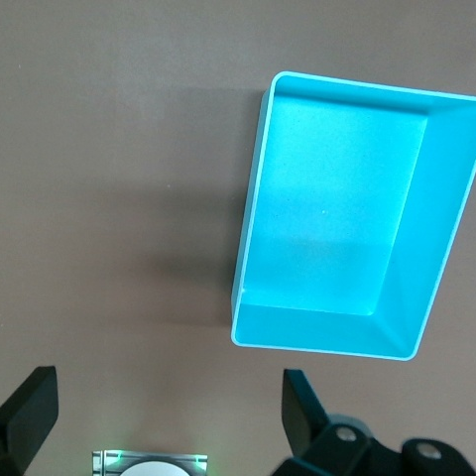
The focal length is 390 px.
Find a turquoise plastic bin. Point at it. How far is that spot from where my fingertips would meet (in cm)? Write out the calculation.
Where the fingertips would meet: pixel (173, 379), depth ≈ 16.4 cm
Turquoise plastic bin: pixel (365, 168), depth ≈ 51.5 cm
Ahead = object depth - fingertip depth = 51.5 - 16.4 = 35.1 cm
Right of the fingertips ≈ 23.5 cm
Down from the fingertips ≈ -15.6 cm
Total distance = sqrt(ahead^2 + right^2 + down^2) = sqrt(35.1^2 + 23.5^2 + (-15.6)^2) = 45.0 cm
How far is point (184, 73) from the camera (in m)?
0.478
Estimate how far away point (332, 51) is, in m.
0.472
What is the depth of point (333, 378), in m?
0.612
